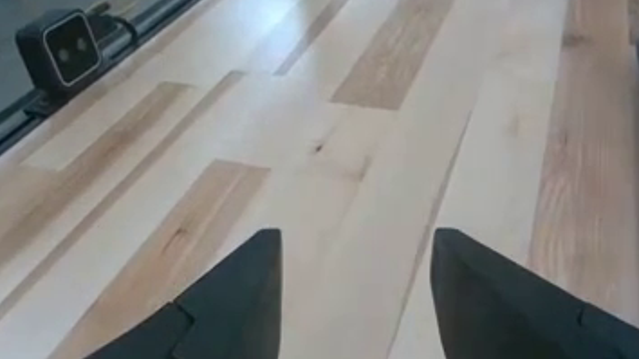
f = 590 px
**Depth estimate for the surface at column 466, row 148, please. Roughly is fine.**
332 mm

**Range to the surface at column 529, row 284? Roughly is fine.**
82 mm

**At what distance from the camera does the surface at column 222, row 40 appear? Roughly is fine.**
476 mm

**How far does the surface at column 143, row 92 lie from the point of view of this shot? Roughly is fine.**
418 mm

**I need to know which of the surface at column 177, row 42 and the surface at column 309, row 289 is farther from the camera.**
the surface at column 177, row 42

